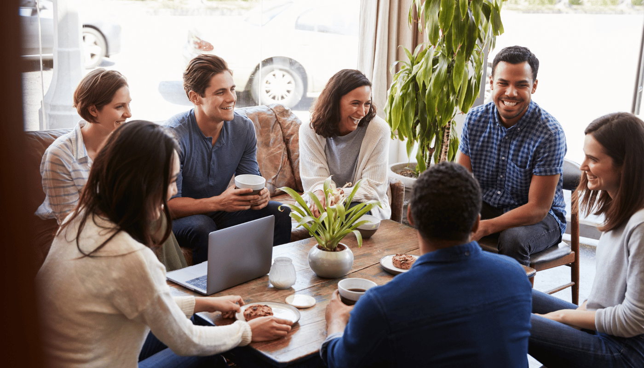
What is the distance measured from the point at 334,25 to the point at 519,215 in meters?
2.47

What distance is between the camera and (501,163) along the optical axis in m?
2.56

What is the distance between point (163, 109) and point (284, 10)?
3.98 ft

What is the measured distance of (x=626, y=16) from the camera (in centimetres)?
361

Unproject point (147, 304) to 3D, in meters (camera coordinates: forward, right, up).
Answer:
(1.14, -0.39, -0.27)

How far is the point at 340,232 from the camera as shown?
1.81m

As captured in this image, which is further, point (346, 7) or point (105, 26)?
point (346, 7)

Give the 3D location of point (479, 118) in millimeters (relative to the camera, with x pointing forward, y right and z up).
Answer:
(2662, 823, 342)

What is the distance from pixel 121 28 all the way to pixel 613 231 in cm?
279

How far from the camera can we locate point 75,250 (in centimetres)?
114

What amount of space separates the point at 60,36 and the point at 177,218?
1198mm

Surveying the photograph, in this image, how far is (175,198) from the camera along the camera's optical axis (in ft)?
7.95

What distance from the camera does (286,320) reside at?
1.41 meters

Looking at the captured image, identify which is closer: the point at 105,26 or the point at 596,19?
the point at 105,26

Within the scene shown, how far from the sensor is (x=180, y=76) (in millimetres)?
3410

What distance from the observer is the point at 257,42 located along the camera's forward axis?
12.3 ft

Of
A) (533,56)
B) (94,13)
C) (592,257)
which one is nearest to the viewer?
(533,56)

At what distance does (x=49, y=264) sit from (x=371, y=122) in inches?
76.6

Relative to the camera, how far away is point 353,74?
8.91ft

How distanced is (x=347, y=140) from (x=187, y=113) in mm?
858

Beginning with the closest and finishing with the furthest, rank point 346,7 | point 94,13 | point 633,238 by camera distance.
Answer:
point 633,238 → point 94,13 → point 346,7

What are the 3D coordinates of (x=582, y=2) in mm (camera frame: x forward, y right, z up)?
(3742, 1910, 1329)

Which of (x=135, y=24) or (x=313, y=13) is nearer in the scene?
(x=135, y=24)
